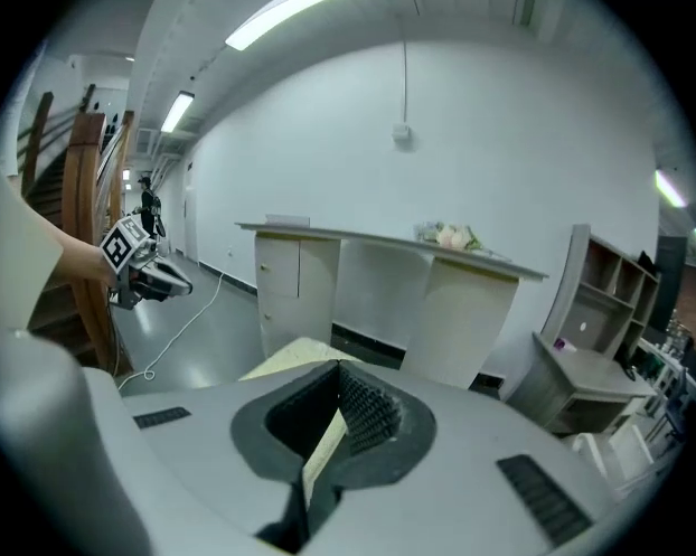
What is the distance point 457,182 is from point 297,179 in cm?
97.7

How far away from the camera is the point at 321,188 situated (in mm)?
978

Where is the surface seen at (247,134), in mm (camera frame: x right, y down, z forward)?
(-940, -1350, 1155)

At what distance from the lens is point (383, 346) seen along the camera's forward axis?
1027mm

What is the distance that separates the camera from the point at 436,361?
0.45 meters

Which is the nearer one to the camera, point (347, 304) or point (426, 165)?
point (426, 165)

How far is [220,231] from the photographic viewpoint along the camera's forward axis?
1597 mm

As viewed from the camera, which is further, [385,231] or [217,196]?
[217,196]

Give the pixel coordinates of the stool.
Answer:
(295,357)

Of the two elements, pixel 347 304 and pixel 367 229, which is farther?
pixel 347 304

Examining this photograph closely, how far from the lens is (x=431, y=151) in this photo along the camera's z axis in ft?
2.23

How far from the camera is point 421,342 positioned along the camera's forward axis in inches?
20.26

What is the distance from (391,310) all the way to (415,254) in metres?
0.35

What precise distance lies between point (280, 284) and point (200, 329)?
0.89 m

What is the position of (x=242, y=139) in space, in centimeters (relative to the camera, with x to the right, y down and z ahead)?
(-102.8, -135.4, 119.7)

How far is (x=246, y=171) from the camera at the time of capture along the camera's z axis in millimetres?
1238

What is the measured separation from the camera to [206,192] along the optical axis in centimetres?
166.0

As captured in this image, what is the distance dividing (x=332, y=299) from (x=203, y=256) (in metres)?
2.37
